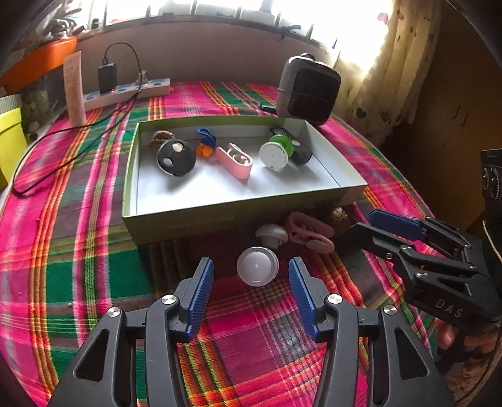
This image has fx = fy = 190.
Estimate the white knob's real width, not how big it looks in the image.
approximately 0.020 m
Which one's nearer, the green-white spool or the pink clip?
the pink clip
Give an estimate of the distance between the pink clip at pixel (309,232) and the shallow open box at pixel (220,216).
approximately 0.075 m
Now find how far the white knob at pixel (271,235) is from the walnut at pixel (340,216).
approximately 0.069 m
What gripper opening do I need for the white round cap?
approximately 0.028 m
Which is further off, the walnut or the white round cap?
the walnut
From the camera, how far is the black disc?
approximately 0.178 m
